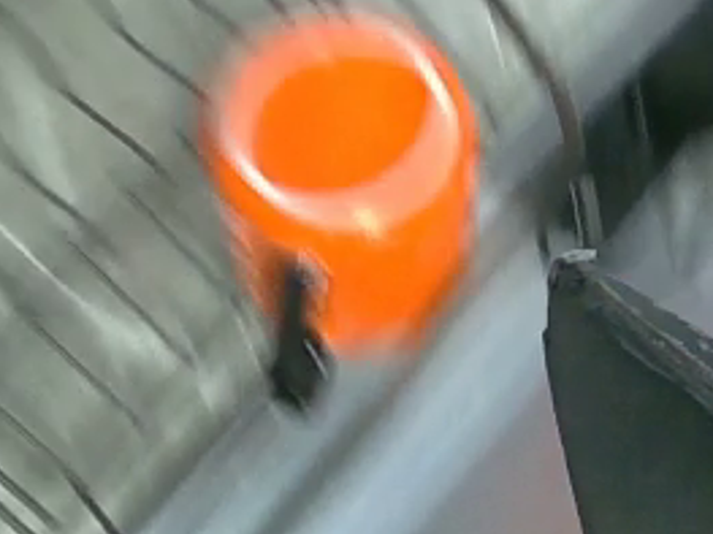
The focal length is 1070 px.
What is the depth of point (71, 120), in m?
0.429
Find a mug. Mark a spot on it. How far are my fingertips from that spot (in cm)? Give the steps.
Where the fingertips would meet: pixel (238, 277), depth ≈ 14.9 cm
Mug: pixel (342, 153), depth ≈ 33.5 cm
Forward = object depth - fingertip depth = 33.5 - 14.9 = 18.6 cm
Right of the fingertips ≈ 2.5 cm
Down from the fingertips ≈ -1.7 cm
Total distance = √(forward² + right² + down²) = √(18.6² + 2.5² + (-1.7)²) = 18.8 cm
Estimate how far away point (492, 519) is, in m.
0.502
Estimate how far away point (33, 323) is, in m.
0.416
